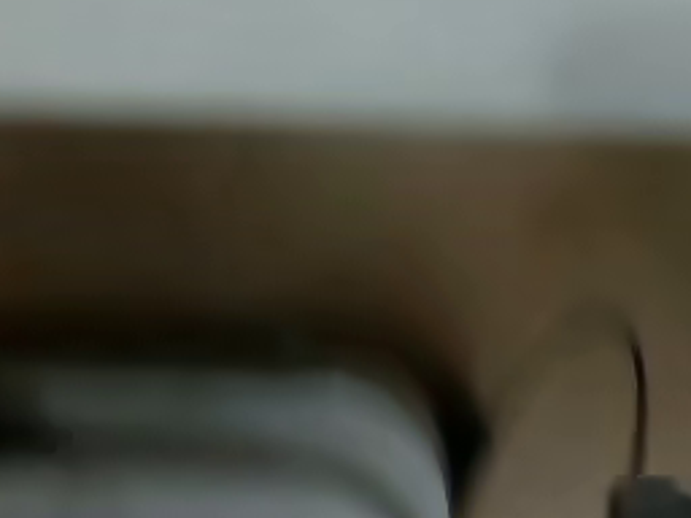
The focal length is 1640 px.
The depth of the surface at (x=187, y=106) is 0.393 m.
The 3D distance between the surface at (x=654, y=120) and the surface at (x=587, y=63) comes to 0.021 m.
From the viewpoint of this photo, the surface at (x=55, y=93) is 0.395 m away.
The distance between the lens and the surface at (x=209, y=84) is 0.392 m.
